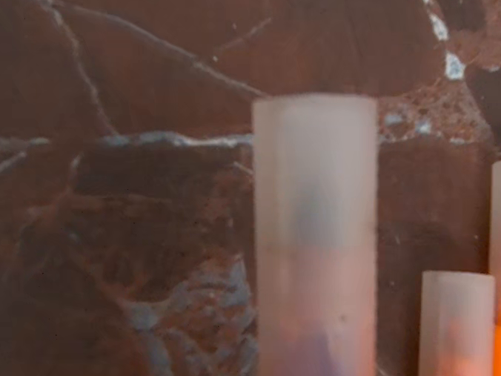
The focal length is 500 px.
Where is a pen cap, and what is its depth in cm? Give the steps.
Location: (456, 322)
Edges: (419, 366), (492, 369)
Apparent span = sqrt((492 - 419)^2 + (369 - 366)^2) = 73 px
True span: about 1.5 cm
Distance from the camera = focal length * true span / apparent span = 500 * 1.5 / 73 = 10.3 cm
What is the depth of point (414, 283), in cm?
11.3
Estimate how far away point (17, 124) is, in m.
0.091
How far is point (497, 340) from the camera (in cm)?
10.7
